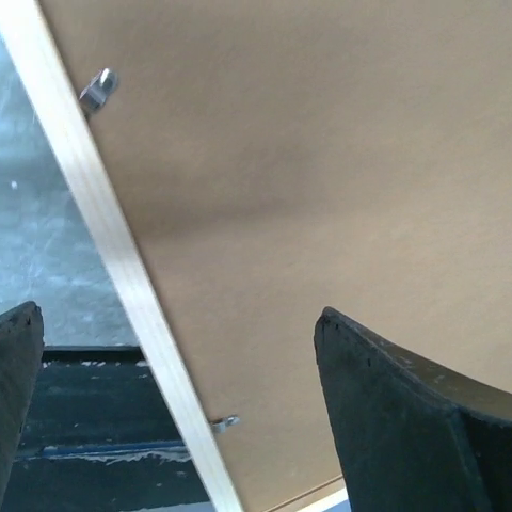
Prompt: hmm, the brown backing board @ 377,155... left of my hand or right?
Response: Hmm, right.

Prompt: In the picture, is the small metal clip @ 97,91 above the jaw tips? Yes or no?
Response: Yes.

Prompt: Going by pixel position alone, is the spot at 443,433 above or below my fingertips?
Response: In the image, the spot at 443,433 is below the fingertips.

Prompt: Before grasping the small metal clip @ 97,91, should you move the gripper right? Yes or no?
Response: No

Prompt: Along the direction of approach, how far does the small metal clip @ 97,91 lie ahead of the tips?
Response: Approx. 7.8cm.

